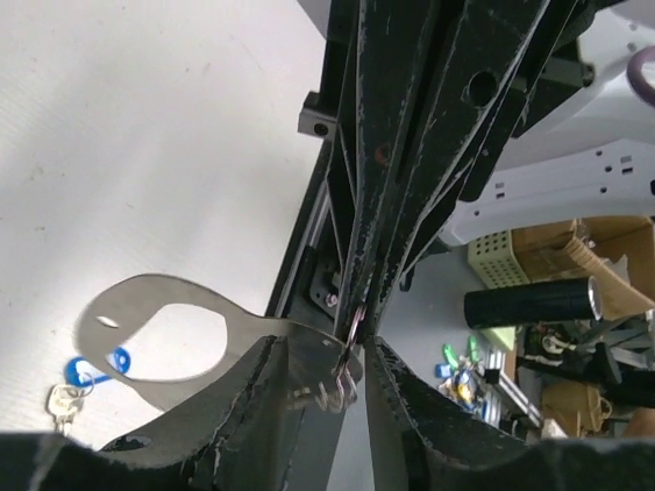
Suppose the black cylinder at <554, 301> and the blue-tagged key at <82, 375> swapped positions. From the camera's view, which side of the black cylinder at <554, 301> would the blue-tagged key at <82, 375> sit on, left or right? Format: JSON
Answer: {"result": "right"}
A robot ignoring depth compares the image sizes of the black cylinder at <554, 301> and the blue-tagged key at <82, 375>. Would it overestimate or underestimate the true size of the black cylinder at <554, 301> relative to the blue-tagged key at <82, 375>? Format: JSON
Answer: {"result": "underestimate"}
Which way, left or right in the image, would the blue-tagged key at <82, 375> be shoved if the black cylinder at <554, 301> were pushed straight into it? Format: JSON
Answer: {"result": "left"}
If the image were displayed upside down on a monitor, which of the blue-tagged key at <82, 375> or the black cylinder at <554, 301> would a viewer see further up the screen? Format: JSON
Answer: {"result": "the blue-tagged key"}
